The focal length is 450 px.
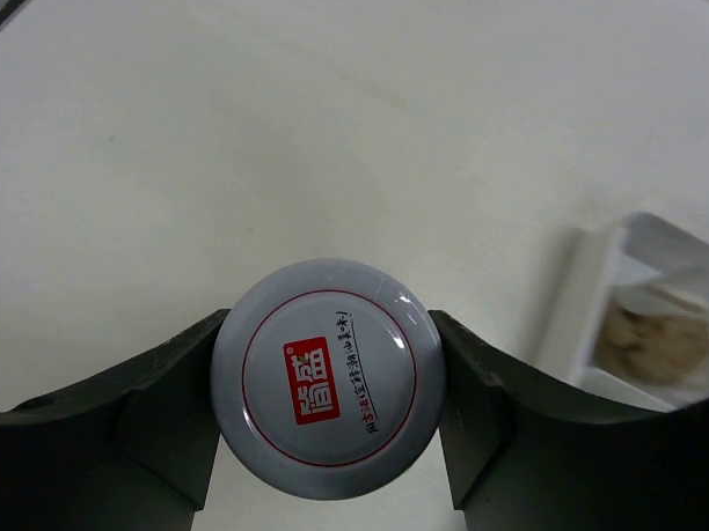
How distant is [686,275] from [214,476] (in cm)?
29.9

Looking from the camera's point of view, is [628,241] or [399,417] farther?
[628,241]

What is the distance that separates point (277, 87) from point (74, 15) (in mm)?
141

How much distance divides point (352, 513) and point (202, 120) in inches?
9.72

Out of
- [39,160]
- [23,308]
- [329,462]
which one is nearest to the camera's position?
[329,462]

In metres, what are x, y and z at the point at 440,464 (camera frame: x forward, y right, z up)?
(0.248, 0.048, -0.110)

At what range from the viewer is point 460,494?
105mm

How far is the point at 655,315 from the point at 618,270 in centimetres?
4.6

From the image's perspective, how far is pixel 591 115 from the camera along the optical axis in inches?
12.73

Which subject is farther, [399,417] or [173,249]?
[173,249]

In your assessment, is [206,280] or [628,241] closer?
[206,280]

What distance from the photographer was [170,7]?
0.303 meters

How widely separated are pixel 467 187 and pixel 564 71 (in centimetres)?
12.6

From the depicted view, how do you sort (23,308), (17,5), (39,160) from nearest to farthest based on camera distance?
(23,308) < (39,160) < (17,5)

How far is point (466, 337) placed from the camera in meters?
0.114

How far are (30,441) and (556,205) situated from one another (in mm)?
308

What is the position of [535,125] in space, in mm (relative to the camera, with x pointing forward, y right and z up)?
(315, 125, 97)

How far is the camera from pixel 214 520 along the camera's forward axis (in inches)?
8.90

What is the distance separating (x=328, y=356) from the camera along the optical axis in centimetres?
11.2

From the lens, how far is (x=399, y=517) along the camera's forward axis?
0.781 ft

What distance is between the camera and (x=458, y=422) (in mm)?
107

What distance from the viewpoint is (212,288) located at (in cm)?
25.7

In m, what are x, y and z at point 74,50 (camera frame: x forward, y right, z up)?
(0.285, -0.180, 0.139)
